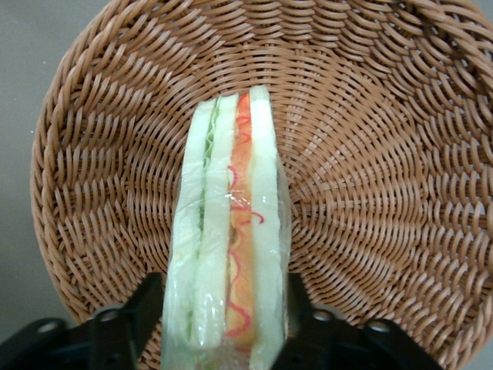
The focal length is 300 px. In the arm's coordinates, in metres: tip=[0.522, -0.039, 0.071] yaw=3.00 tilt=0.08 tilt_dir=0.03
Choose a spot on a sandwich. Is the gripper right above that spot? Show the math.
Sandwich: at (227, 232)
Spot straight below the gripper: (226, 284)
Offset right in the picture: about 0.005 m
Offset up in the picture: about 0.038 m
Picture right, in the arm's axes = (cos(yaw), sin(yaw)) = (cos(3.00), sin(3.00)) = (-0.990, 0.141)
Picture up, in the arm's axes = (-sin(yaw), cos(yaw)) = (-0.141, -0.990)
Move = offset right * picture right + offset up * picture up = 0.005 * (-0.990, 0.141) + 0.038 * (-0.141, -0.990) = (-0.010, -0.037) m
New position = tip + move = (0.522, -0.039) + (-0.010, -0.037) = (0.512, -0.076) m
Distance to move = sqrt((-0.010)^2 + (-0.037)^2) = 0.038 m
Lined up (within 0.02 m)? 0.038 >= 0.02, so no
